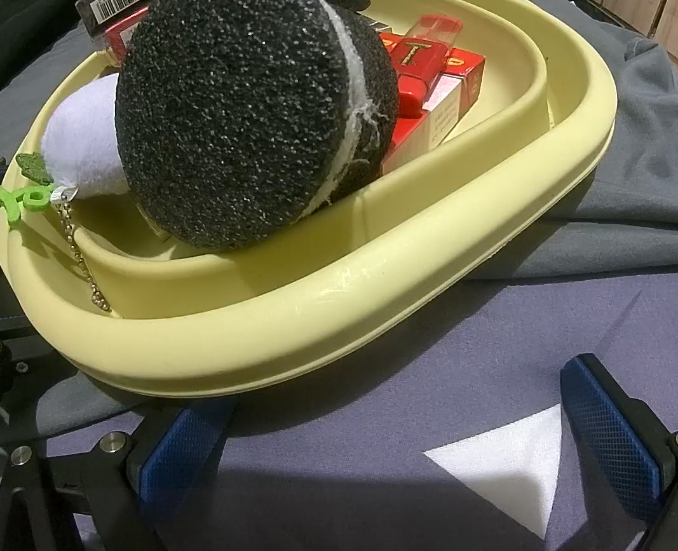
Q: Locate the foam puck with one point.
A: (244, 98)
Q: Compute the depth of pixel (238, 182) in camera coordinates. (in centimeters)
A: 7.5
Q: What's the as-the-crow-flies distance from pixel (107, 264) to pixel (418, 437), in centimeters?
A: 9.4
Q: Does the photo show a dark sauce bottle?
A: no
